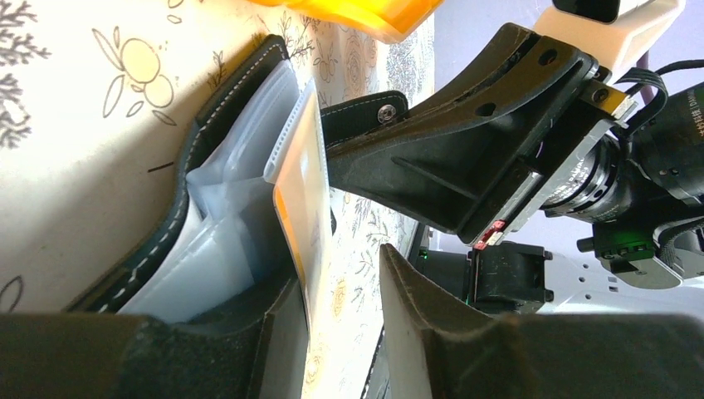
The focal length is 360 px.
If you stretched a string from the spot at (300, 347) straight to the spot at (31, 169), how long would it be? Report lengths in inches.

3.2 in.

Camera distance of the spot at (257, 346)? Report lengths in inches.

2.5 in.

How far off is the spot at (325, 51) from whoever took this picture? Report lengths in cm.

17.7 cm.

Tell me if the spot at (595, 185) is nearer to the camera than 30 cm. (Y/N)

Y.

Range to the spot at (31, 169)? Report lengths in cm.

6.3 cm.

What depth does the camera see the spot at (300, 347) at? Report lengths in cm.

11.1 cm.

